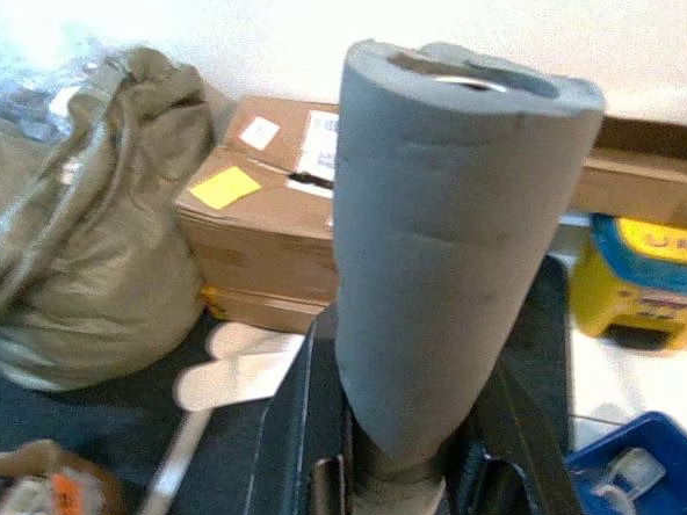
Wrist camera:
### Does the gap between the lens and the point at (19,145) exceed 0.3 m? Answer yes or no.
Yes

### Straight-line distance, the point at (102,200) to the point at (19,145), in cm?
16.7 cm

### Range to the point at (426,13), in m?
0.702 m

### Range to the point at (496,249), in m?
0.060 m

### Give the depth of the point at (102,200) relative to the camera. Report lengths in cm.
68.5 cm

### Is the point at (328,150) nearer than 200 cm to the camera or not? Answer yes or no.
Yes

